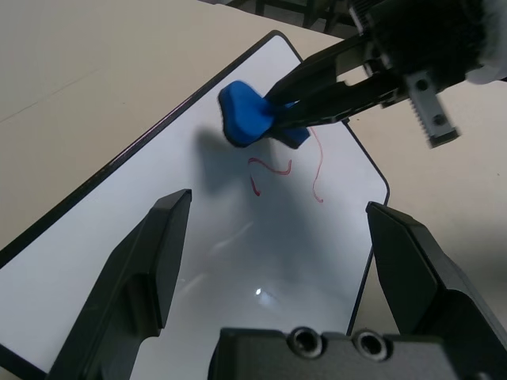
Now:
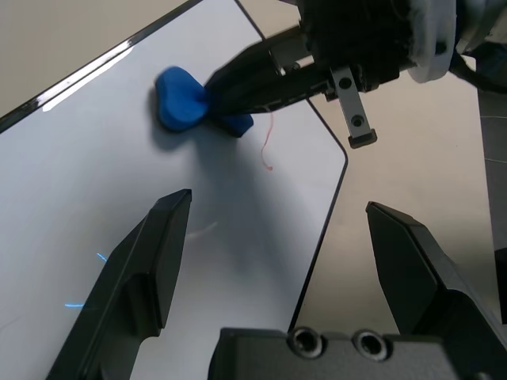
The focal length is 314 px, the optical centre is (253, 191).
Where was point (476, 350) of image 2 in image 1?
on the gripper
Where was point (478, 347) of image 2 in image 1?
on the gripper
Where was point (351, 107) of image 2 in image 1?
moved
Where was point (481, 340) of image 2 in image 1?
on the gripper
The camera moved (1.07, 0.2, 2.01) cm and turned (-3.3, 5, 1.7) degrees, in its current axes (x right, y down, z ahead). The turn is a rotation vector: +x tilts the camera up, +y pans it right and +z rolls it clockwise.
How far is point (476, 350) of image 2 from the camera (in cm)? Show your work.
Match in image 1: it moves with the camera, so can't triangulate
Depth by eye ≈ 7.2 cm
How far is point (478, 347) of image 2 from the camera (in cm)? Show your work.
Match in image 1: it moves with the camera, so can't triangulate
Depth by eye ≈ 7.2 cm
